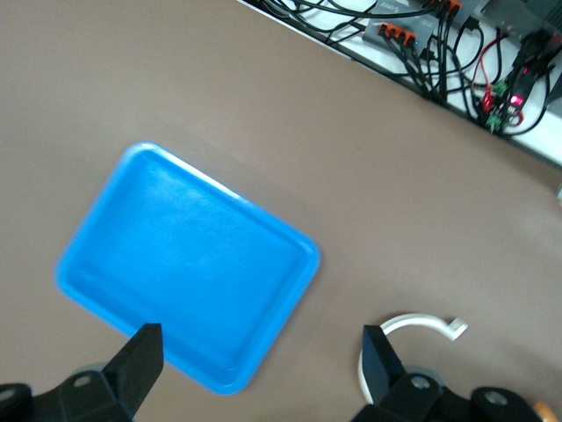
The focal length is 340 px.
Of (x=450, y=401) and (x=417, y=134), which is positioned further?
(x=417, y=134)

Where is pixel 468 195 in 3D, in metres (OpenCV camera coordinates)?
(0.282, -0.029, 0.517)

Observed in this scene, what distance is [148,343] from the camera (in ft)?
0.444

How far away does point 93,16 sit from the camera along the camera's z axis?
0.543 meters

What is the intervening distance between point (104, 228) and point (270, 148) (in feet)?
0.947

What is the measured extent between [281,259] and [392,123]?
270 mm

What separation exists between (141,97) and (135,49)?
7.8 centimetres

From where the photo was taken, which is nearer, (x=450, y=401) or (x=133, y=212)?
(x=450, y=401)

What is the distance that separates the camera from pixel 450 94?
52.3 cm

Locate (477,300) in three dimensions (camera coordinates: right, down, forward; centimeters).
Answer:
(29.4, 13.0, 51.3)

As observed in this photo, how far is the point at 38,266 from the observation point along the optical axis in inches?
21.03

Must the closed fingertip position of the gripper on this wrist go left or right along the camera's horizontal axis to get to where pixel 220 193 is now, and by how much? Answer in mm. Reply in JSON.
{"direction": "left", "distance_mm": 82}

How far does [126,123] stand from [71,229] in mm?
189

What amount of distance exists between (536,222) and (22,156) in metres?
0.809

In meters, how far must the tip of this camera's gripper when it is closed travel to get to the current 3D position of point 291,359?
0.390

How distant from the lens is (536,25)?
0.460 metres

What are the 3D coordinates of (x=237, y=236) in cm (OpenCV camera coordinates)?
(-7.1, 3.3, 52.6)

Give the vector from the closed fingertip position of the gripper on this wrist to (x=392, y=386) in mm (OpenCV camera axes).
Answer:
(45, -8, -57)

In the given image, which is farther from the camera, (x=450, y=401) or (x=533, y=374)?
(x=533, y=374)

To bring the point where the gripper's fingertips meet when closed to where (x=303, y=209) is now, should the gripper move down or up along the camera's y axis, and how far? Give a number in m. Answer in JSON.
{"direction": "up", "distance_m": 0.070}

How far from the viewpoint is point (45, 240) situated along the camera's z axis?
535 mm

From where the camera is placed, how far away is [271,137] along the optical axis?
20.83 inches

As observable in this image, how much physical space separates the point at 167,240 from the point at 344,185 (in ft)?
0.945

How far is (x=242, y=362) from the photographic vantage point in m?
0.501

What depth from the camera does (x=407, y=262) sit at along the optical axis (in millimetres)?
518
